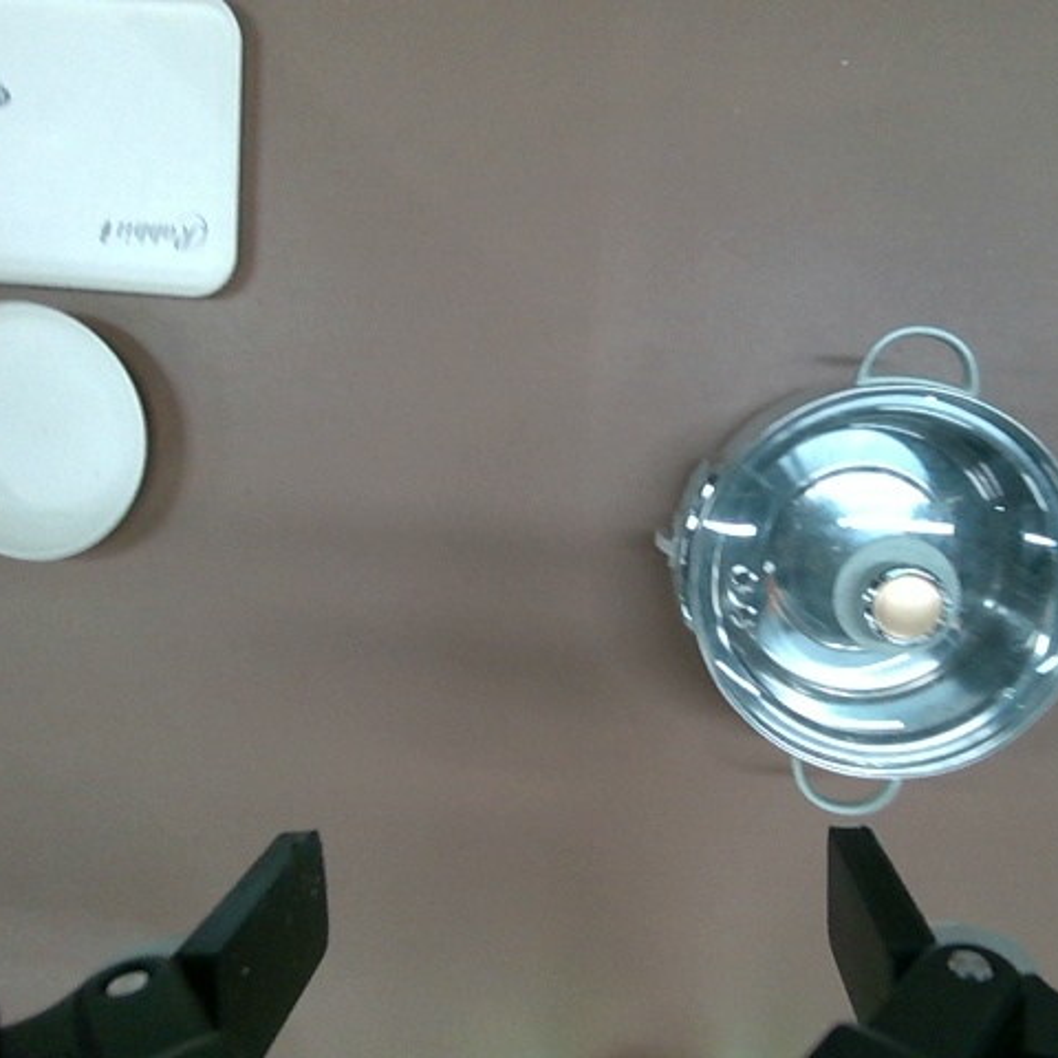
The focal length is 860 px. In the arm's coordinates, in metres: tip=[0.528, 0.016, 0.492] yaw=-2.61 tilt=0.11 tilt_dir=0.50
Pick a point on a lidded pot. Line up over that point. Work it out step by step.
Lidded pot: at (893, 585)
Going straight down, the gripper lands at: (675, 556)
Offset right in the picture ~ 0.122 m
Offset up in the picture ~ -0.003 m
Picture right, in the arm's axes = (cos(yaw), sin(yaw)) = (cos(-2.61), sin(-2.61)) = (-0.862, -0.507)
Picture up, in the arm's axes = (-sin(yaw), cos(yaw)) = (0.507, -0.862)
Move = offset right * picture right + offset up * picture up = 0.122 * (-0.862, -0.507) + (-0.003) * (0.507, -0.862) = (-0.107, -0.059) m
New position = tip + move = (0.528, 0.016) + (-0.107, -0.059) = (0.421, -0.043) m
Length of the move = sqrt((-0.107)**2 + (-0.059)**2) = 0.122 m
Already lined up (within 0.02 m)? 0.122 >= 0.02, so no
